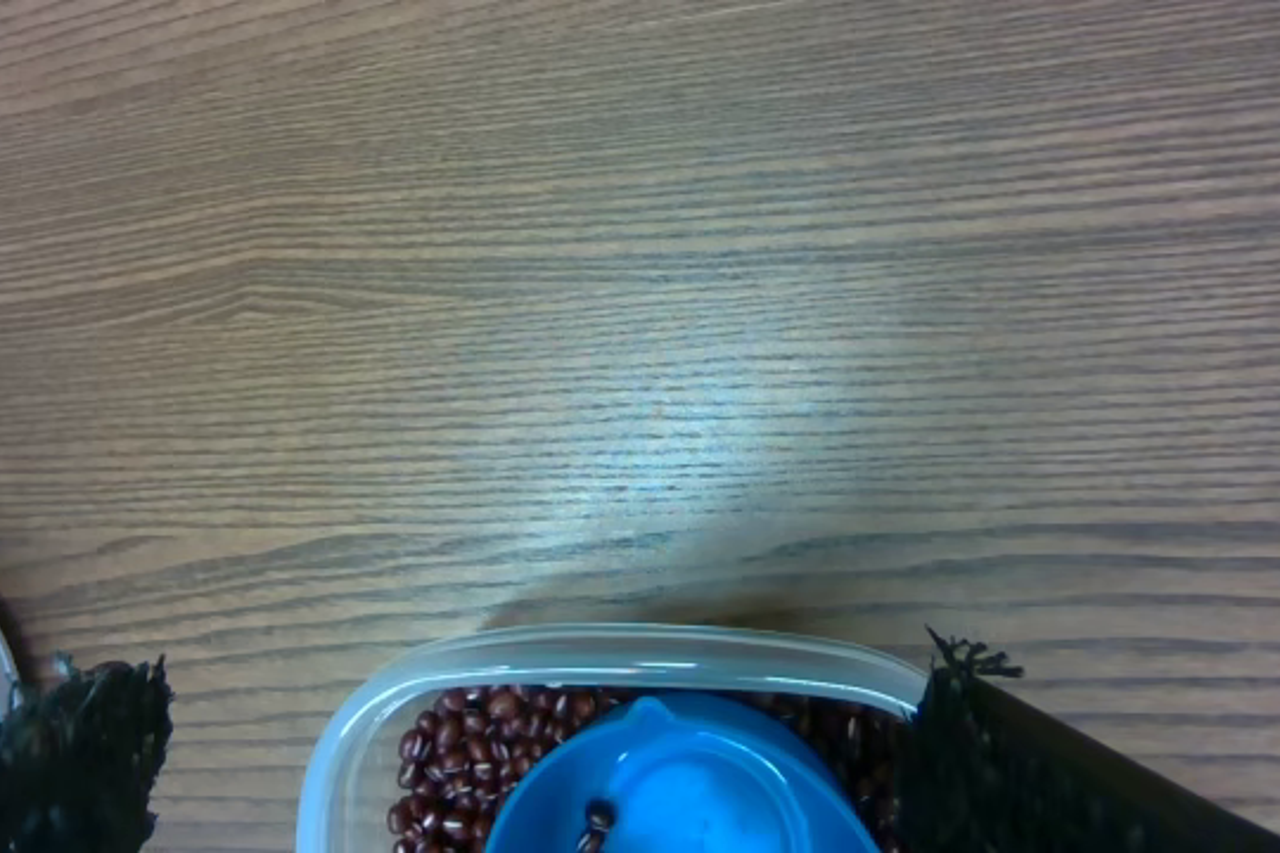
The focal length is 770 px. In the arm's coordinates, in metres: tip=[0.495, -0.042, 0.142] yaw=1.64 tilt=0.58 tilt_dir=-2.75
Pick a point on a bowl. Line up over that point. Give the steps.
Bowl: at (617, 655)
Going straight down, the gripper lands at: (619, 623)
Error right in the picture ≈ 0.001 m
Error up in the picture ≈ -0.006 m
Picture right, in the arm's axes = (cos(yaw), sin(yaw)) = (cos(1.64), sin(1.64)) = (-0.069, 0.998)
Picture up, in the arm's axes = (-sin(yaw), cos(yaw)) = (-0.998, -0.069)
Move = error right × picture right + error up × picture up = 0.001 × (-0.069, 0.998) + (-0.006) × (-0.998, -0.069) = (0.006, 0.001) m
Target = tip + move = (0.495, -0.042) + (0.006, 0.001) = (0.501, -0.041) m
Length of the move = √(0.006² + 0.001²) = 0.006 m
Already lined up (within 0.02 m)? 0.006 < 0.02, so yes
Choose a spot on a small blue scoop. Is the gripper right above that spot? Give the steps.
Small blue scoop: at (719, 785)
Going straight down, the gripper lands at: (619, 623)
Error right in the picture ≈ 0.022 m
Error up in the picture ≈ -0.036 m
Picture right, in the arm's axes = (cos(yaw), sin(yaw)) = (cos(1.64), sin(1.64)) = (-0.069, 0.998)
Picture up, in the arm's axes = (-sin(yaw), cos(yaw)) = (-0.998, -0.069)
Move = error right × picture right + error up × picture up = 0.022 × (-0.069, 0.998) + (-0.036) × (-0.998, -0.069) = (0.034, 0.024) m
Target = tip + move = (0.495, -0.042) + (0.034, 0.024) = (0.529, -0.018) m
Length of the move = √(0.034² + 0.024²) = 0.042 m
Lined up (within 0.02 m)? 0.042 ≥ 0.02, so no
